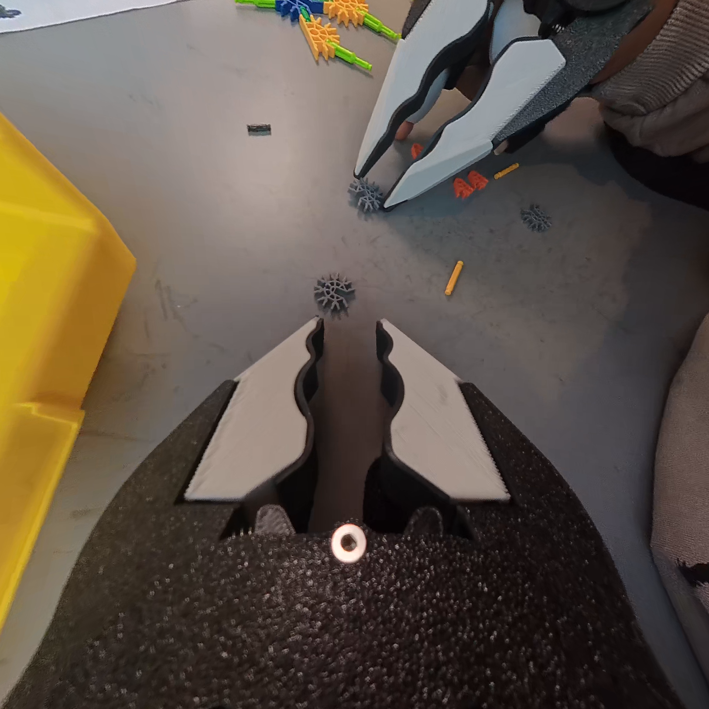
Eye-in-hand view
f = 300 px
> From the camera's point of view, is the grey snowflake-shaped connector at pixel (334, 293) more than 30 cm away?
No.
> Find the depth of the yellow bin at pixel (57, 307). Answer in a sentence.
The range from the camera to the yellow bin at pixel (57, 307) is 9.0 cm.
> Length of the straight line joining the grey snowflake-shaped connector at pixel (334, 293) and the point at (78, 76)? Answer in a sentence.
The actual distance between the grey snowflake-shaped connector at pixel (334, 293) and the point at (78, 76) is close to 19.8 cm.
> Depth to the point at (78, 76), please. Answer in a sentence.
Looking through the camera, the point at (78, 76) is about 17.4 cm away.
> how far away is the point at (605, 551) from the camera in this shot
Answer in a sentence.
Seen from the camera, the point at (605, 551) lies at a depth of 5.5 cm.
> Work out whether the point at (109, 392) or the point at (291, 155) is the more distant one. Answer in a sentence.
Of the point at (109, 392) and the point at (291, 155), the camera is farther from the point at (291, 155).
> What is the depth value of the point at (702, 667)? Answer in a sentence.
The photo places the point at (702, 667) at a depth of 14.5 cm.
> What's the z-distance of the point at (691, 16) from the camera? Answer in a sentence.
The z-distance from the camera to the point at (691, 16) is 15.8 cm.
